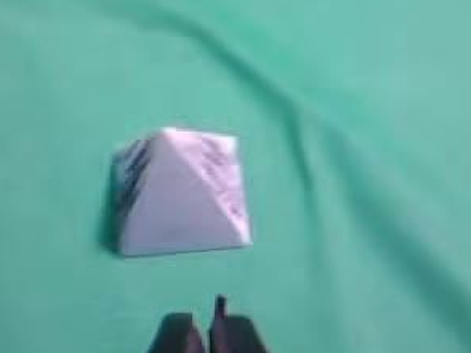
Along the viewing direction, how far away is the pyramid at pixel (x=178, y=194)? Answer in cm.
34.4 centimeters.

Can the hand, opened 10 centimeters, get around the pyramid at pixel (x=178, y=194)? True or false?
True.

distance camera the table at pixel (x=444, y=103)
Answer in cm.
39.8 centimeters.

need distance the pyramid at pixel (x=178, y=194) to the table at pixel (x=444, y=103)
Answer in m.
0.149 meters.

